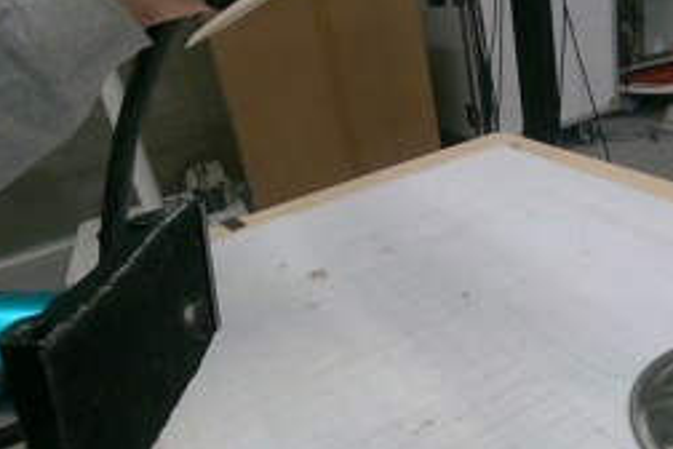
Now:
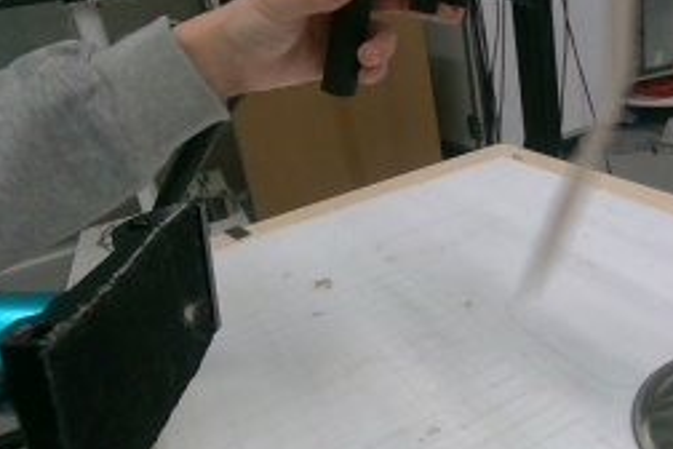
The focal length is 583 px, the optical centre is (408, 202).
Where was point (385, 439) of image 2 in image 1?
[380, 432]
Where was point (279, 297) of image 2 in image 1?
[274, 289]
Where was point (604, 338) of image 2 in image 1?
[602, 327]
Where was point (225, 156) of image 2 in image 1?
[223, 147]
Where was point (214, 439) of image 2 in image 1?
[208, 433]
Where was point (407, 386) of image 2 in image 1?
[402, 377]
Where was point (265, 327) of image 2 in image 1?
[260, 319]
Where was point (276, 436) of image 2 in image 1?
[270, 430]
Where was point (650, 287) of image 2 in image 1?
[648, 275]
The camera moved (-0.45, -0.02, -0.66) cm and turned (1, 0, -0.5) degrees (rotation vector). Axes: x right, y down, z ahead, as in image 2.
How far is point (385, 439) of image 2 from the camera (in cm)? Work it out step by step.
Same point in image 1: (380, 432)
Lens distortion: small
Without the rotation = (380, 432) rotated by (-1, 0, 0.5) degrees = (378, 444)
Shift in x = 378 - 385 = -7 px, too small to triangulate
Depth by eye: about 36.7 cm
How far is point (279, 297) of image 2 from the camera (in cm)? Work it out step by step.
Same point in image 1: (274, 289)
Lens distortion: small
Without the rotation = (274, 289) rotated by (-1, 0, 0.5) degrees = (273, 298)
Shift in x = 273 - 279 = -6 px, too small to triangulate
Depth by eye: about 56.1 cm
